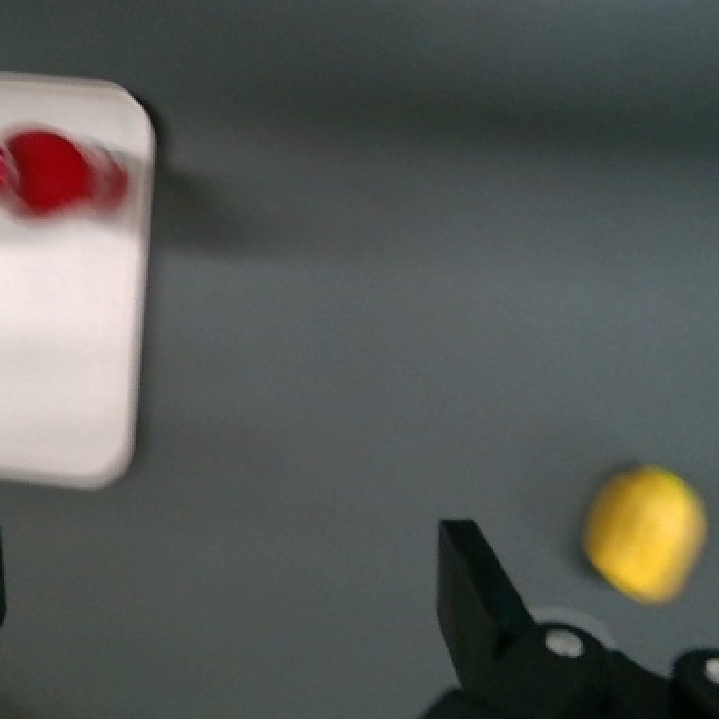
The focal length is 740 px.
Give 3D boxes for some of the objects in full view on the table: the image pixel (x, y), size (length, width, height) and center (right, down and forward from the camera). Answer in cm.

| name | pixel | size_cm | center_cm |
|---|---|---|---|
| yellow object | [645, 532] | [7.8, 5.8, 4.3] | [18.1, 10.6, 51.8] |

